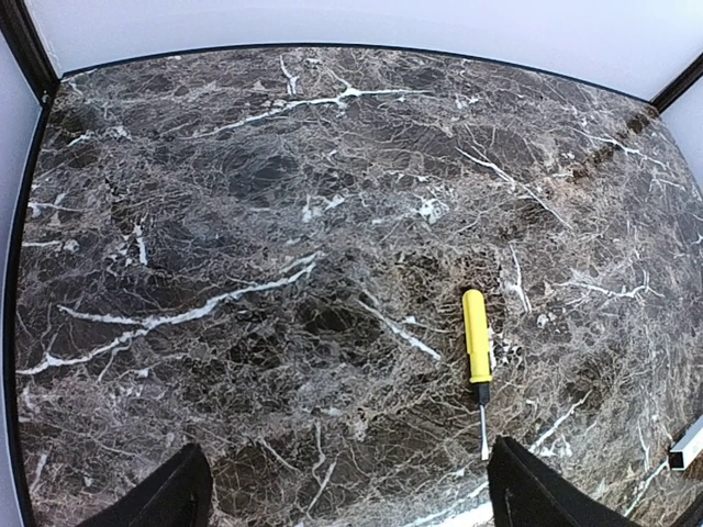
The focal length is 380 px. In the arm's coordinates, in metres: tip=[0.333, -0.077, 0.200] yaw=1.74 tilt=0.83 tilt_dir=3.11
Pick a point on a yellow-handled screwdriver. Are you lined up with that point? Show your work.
Yellow-handled screwdriver: pixel (472, 301)
Spot straight below the gripper: (296, 431)
Gap right in the image ≈ 0.149 m
Gap up in the image ≈ 0.103 m
Image right, in the arm's axes = (cos(yaw), sin(yaw)) = (cos(1.74), sin(1.74)) = (-0.168, 0.986)
Image up, in the arm's axes = (-sin(yaw), cos(yaw)) = (-0.986, -0.168)
Move = gap right × image right + gap up × image up = 0.149 × (-0.168, 0.986) + 0.103 × (-0.986, -0.168) = (-0.127, 0.130) m
Goal = tip + move = (0.333, -0.077) + (-0.127, 0.130) = (0.206, 0.053) m
Distance to move = √((-0.127)² + 0.130²) = 0.182 m
Lined up (within 0.02 m)? 0.182 ≥ 0.02, so no
